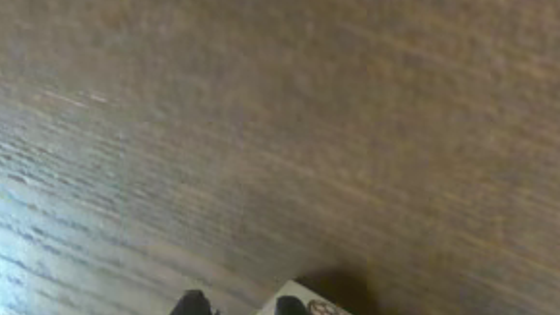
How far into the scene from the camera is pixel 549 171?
0.455 ft

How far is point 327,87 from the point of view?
0.492 ft

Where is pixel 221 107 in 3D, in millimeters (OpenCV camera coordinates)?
(-15, -13, 158)

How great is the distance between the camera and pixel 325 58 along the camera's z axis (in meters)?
0.149

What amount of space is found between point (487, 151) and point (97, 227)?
4.00 inches

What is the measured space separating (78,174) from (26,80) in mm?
32

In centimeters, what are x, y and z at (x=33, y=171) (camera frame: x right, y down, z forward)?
(-7.0, 0.4, 17.5)

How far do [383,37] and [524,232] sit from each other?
0.053 m

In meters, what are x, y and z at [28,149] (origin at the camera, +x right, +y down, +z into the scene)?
(-0.072, -0.002, 0.174)

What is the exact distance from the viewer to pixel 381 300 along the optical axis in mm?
151

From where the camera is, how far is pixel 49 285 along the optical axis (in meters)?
0.176

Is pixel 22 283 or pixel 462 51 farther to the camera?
pixel 22 283

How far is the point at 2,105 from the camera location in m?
0.176

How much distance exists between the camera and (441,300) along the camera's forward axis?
0.147m

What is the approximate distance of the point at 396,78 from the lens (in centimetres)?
14.5

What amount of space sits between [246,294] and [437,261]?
47 mm

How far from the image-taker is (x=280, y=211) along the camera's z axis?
6.13 inches

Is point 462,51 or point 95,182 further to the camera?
point 95,182

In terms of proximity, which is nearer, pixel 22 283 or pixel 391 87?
pixel 391 87

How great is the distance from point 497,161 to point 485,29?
29 millimetres

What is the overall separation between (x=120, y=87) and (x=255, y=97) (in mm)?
38
